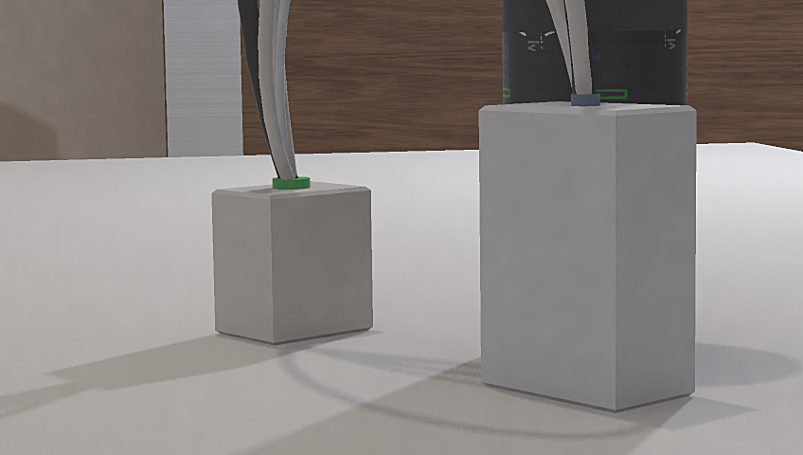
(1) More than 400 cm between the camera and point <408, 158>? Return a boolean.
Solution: false
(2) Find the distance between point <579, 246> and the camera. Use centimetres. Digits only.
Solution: 72
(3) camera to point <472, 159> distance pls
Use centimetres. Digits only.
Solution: 205
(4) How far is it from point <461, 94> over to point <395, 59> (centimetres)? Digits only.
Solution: 19
